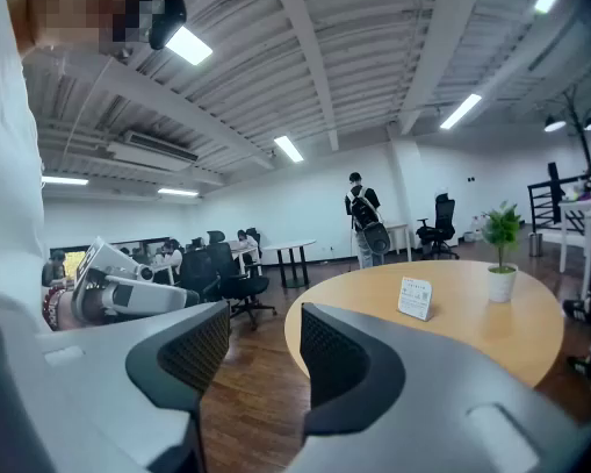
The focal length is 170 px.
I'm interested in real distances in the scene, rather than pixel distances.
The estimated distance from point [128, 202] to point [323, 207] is 19 ft.
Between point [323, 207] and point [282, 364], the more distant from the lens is point [323, 207].
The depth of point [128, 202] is 12 ft.
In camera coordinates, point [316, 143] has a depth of 14 ft.
